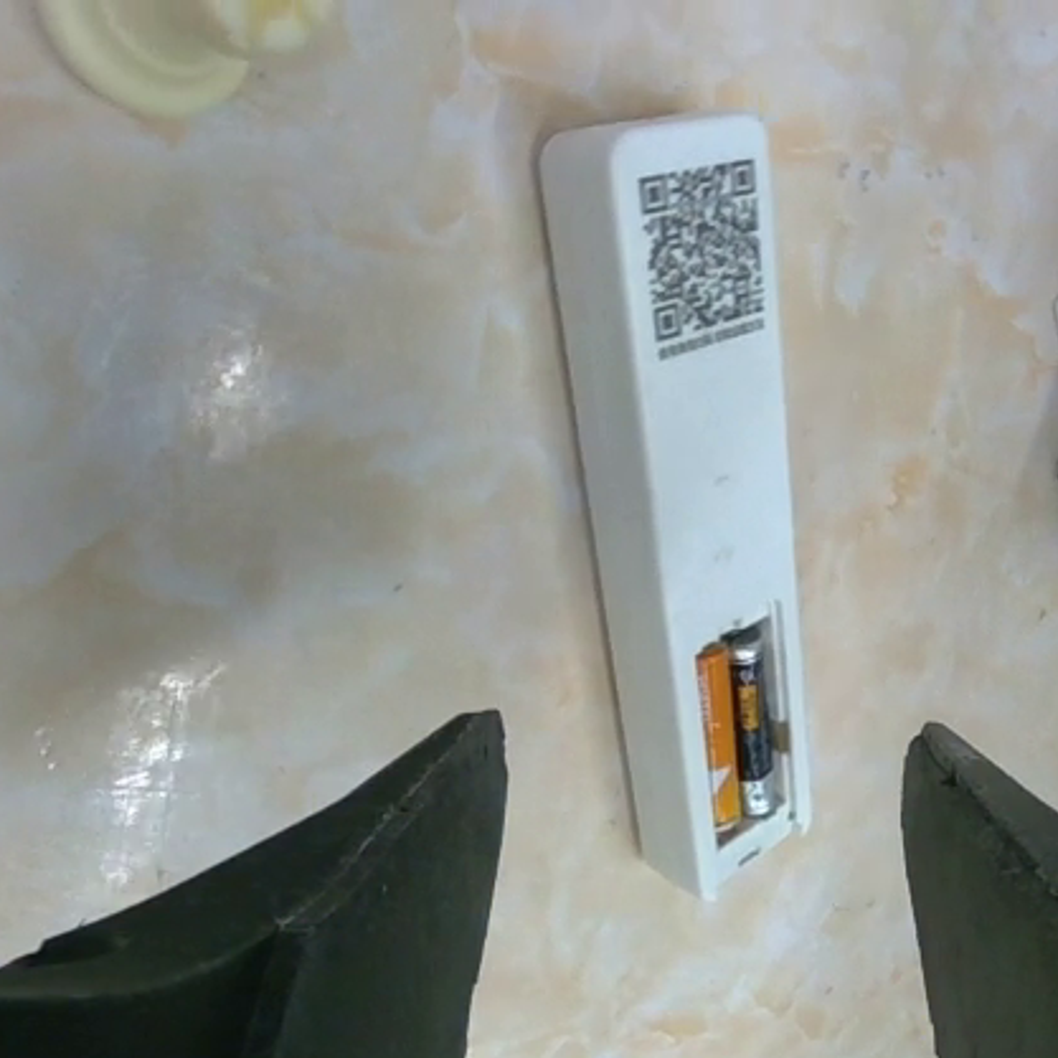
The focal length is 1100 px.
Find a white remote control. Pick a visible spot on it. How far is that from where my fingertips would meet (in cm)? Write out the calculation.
Where the fingertips would meet: pixel (695, 752), depth ≈ 14.9 cm
White remote control: pixel (671, 432), depth ≈ 18.4 cm
Ahead = object depth - fingertip depth = 18.4 - 14.9 = 3.5 cm
Right of the fingertips ≈ -0.4 cm
Down from the fingertips ≈ -4.9 cm
Straight-line distance = sqrt(ahead^2 + right^2 + down^2) = sqrt(3.5^2 + (-0.4)^2 + (-4.9)^2) = 6.0 cm
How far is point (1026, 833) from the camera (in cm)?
10.2
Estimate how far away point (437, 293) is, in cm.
17.1
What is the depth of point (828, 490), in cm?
25.2
